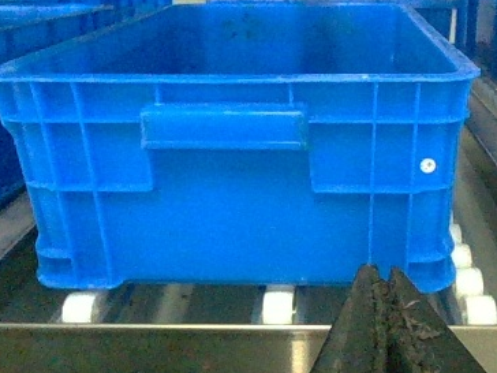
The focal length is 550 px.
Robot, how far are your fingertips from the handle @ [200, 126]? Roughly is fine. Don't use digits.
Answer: Twenty-six centimetres
